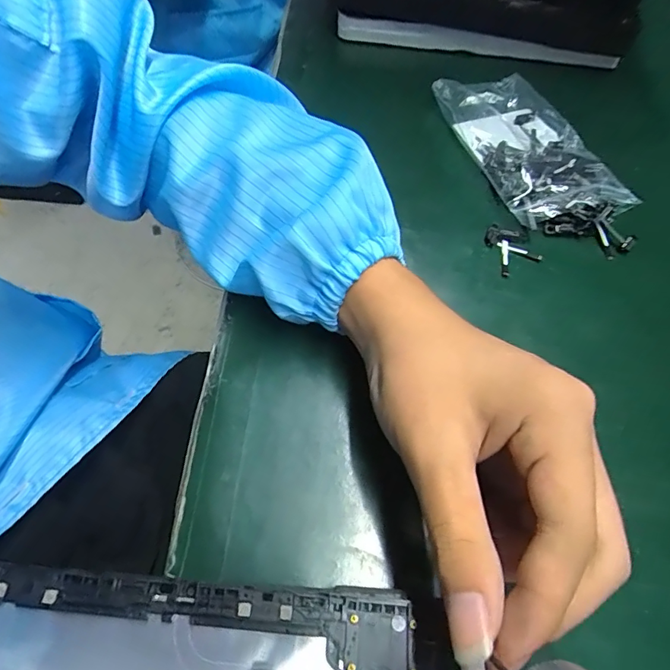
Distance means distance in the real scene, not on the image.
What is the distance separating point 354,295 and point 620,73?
0.378 metres

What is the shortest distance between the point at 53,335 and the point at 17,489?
0.462 ft

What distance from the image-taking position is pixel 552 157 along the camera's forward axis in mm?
317

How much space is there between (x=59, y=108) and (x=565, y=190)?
0.298m

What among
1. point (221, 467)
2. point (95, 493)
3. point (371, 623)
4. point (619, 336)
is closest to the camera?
point (371, 623)

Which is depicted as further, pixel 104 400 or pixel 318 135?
pixel 104 400

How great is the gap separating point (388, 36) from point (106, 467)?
0.425 metres

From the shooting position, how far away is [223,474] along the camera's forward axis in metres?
0.210

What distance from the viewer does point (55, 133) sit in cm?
23.5

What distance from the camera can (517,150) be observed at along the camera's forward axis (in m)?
0.330

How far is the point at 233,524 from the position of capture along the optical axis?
19.9 cm

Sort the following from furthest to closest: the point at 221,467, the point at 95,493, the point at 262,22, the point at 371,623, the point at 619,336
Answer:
1. the point at 262,22
2. the point at 95,493
3. the point at 619,336
4. the point at 221,467
5. the point at 371,623

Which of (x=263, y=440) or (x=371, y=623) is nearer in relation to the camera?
(x=371, y=623)

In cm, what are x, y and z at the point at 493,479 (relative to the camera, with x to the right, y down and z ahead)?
(6.3, 5.7, 17.9)

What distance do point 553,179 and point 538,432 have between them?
230 mm

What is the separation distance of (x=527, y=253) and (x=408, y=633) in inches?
8.67

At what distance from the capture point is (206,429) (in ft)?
0.728

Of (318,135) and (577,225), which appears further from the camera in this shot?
(577,225)

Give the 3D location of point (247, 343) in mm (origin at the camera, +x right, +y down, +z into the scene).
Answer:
(-48, 5, 246)

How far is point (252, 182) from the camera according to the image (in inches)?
8.87

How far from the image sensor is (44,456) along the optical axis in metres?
0.311

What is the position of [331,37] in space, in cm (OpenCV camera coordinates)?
(-0.4, -27.9, 42.5)

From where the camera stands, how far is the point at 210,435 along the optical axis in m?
0.220
